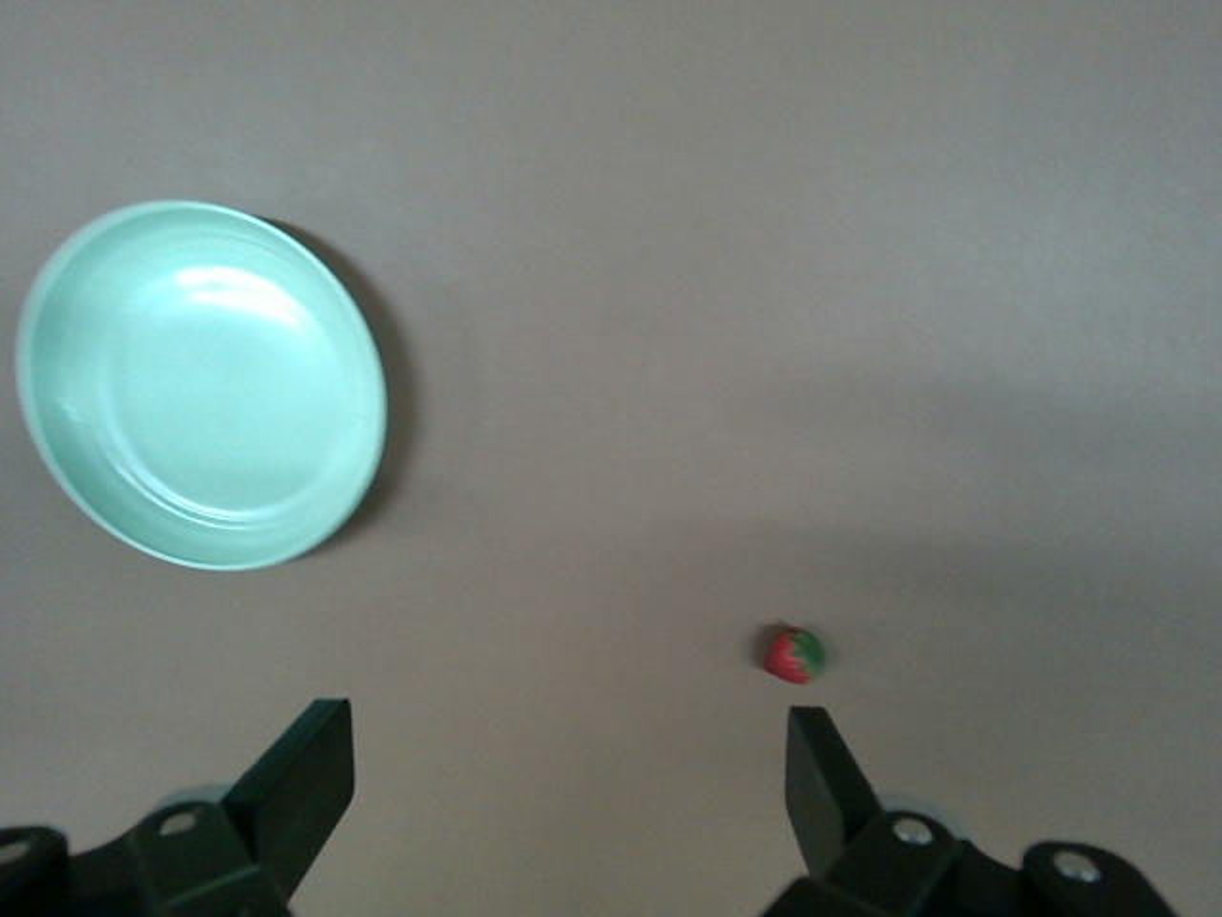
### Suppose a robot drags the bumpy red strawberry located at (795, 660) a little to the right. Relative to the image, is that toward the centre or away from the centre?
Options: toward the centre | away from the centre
away from the centre

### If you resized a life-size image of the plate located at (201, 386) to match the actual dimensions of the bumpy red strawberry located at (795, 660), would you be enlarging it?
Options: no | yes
no

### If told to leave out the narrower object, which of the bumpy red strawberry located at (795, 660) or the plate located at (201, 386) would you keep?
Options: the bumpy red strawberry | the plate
the plate

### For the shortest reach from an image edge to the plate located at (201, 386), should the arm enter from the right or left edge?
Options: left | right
left

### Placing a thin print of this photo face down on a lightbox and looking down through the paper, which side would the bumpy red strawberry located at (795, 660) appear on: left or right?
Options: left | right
left

